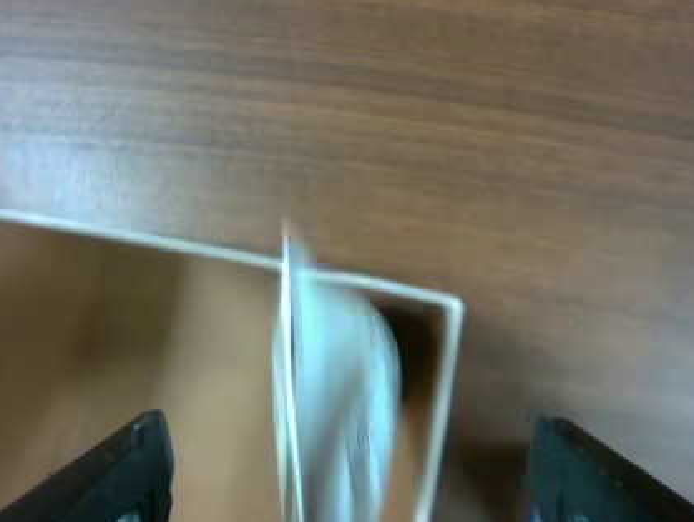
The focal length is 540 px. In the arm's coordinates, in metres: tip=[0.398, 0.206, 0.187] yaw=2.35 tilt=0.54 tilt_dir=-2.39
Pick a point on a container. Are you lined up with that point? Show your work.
Container: at (102, 325)
Where the gripper would land: (360, 345)
Error right in the picture ≈ -0.141 m
Error up in the picture ≈ 0.009 m
Picture right, in the arm's axes = (cos(yaw), sin(yaw)) = (cos(2.35), sin(2.35)) = (-0.703, 0.711)
Picture up, in the arm's axes = (-sin(yaw), cos(yaw)) = (-0.711, -0.703)
Move = error right × picture right + error up × picture up = -0.141 × (-0.703, 0.711) + 0.009 × (-0.711, -0.703) = (0.093, -0.107) m
Goal = tip + move = (0.398, 0.206) + (0.093, -0.107) = (0.491, 0.099) m
Distance to move = √(0.093² + (-0.107)²) = 0.142 m
Lined up (within 0.02 m)? 0.142 ≥ 0.02, so no
